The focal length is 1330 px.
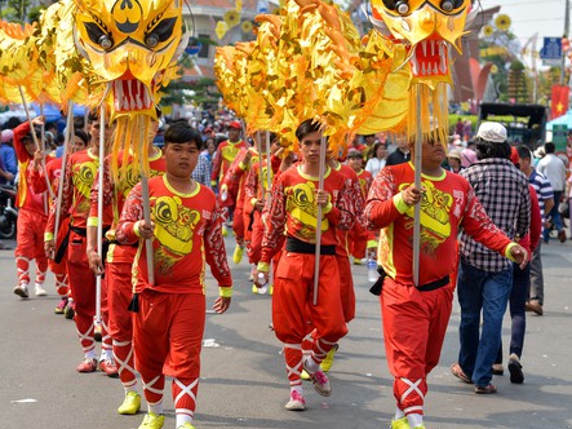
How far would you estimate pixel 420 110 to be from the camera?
304 inches

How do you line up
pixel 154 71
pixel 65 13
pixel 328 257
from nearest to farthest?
pixel 154 71
pixel 328 257
pixel 65 13

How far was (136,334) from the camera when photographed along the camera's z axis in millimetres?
7609

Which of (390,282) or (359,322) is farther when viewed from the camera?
(359,322)

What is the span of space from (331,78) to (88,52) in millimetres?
2440

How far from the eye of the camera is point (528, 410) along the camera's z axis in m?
8.93

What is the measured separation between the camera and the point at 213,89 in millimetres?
75606

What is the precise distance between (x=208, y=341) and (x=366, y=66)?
138 inches

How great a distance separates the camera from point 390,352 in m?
7.62

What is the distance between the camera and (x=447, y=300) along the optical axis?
25.6 ft

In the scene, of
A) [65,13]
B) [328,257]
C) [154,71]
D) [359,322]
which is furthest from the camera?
[359,322]

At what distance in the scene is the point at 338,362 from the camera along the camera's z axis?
1059 cm

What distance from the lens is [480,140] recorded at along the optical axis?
9.72m

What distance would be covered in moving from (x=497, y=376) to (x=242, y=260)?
9.05 meters

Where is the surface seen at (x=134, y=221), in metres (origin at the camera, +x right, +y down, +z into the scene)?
(-0.86, 0.04, 7.54)

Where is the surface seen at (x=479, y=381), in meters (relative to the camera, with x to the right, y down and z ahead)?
(1.36, 1.18, 9.41)

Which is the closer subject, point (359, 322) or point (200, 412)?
point (200, 412)

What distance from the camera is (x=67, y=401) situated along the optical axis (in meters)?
8.57

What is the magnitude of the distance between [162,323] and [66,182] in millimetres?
2777

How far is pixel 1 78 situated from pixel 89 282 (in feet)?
11.5

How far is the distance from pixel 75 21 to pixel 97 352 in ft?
11.7

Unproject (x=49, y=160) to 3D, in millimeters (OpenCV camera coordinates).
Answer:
(-2195, -497, 12247)

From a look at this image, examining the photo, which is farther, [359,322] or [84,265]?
[359,322]
